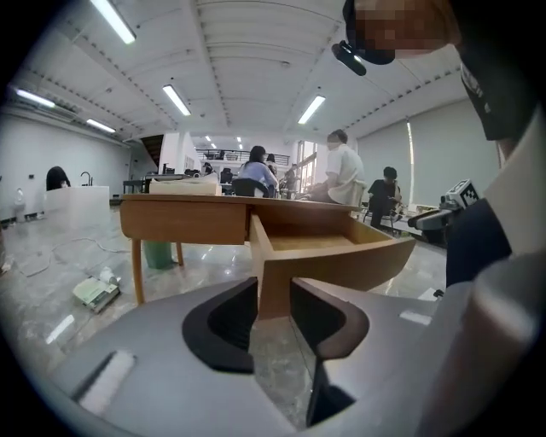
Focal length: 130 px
Where along the depth axis is pixel (x=242, y=237), counting from the camera (centimeters)? Number only. 35
In three-dimensional space, how far apart are pixel (x=214, y=146) and pixel (x=242, y=237) (centimeters)? Number only. 661
So how much further back is pixel (x=276, y=153) than pixel (x=271, y=277), then (centimeters)? Number only. 528
How far back from the lens is pixel (x=226, y=113) (centimeters)? Number only. 313
